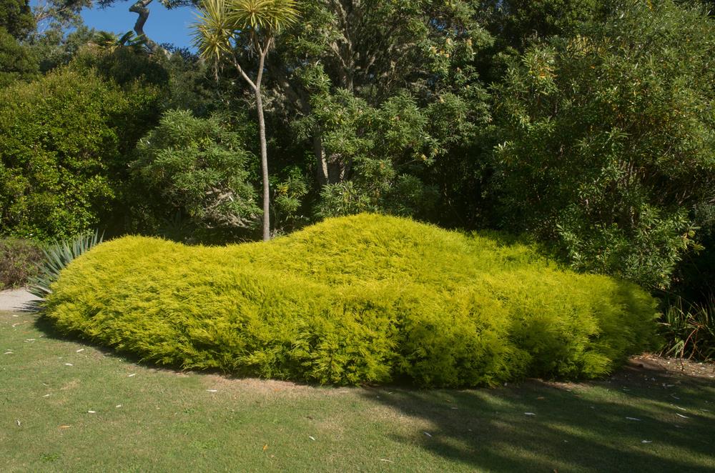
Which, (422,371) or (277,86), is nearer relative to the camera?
(422,371)

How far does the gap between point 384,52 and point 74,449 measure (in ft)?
30.4

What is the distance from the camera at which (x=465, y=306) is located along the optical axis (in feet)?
17.9

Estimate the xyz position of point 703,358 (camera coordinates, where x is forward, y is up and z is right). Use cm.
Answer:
(685, -144, 409)

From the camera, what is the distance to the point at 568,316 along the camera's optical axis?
219 inches

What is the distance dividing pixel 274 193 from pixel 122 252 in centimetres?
406

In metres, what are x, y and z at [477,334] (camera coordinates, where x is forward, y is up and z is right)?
(5.30, -0.89, 1.09)

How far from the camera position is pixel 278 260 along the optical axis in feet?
21.8

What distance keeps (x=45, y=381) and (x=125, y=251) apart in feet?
7.33

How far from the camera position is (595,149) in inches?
266

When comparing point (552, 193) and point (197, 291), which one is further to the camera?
point (552, 193)

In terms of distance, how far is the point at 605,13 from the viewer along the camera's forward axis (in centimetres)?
1007

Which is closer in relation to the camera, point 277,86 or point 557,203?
point 557,203

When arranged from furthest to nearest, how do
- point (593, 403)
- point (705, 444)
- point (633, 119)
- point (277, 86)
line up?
point (277, 86), point (633, 119), point (593, 403), point (705, 444)

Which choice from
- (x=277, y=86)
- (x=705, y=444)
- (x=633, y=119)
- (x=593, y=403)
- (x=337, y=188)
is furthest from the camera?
(x=277, y=86)

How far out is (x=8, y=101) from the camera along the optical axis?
36.9 feet

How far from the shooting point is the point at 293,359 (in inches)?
207

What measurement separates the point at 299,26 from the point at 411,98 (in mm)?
2283

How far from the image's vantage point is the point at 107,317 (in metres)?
6.19

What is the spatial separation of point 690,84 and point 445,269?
152 inches

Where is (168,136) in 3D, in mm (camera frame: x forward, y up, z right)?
(9539, 1642, -3113)

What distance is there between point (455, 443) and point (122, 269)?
4.51m

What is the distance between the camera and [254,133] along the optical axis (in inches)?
417
